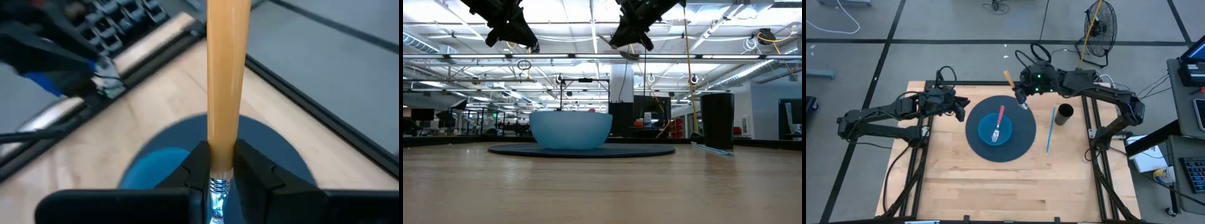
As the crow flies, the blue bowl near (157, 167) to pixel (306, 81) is 1342 millimetres.
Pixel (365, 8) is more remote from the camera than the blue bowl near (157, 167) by 1193 millimetres.
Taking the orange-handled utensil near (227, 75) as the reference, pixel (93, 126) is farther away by 468 millimetres.
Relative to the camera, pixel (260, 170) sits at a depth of 69 millimetres.
